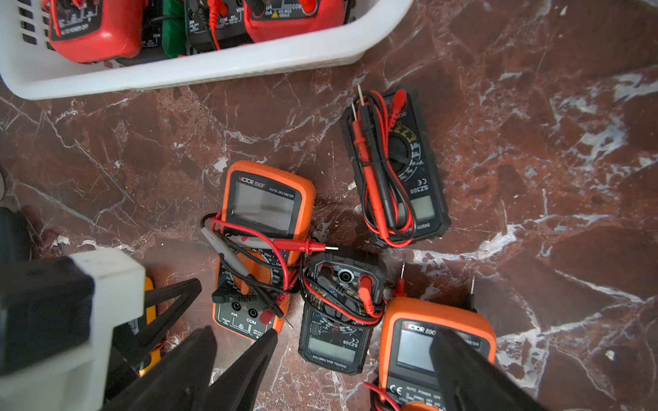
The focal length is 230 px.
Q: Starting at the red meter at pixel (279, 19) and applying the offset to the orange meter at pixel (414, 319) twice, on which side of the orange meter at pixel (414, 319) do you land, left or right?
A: Right.
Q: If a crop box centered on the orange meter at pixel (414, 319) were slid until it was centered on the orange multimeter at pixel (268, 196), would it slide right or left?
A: Left.
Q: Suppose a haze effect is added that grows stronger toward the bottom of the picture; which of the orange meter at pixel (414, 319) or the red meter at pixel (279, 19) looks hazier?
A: The orange meter.
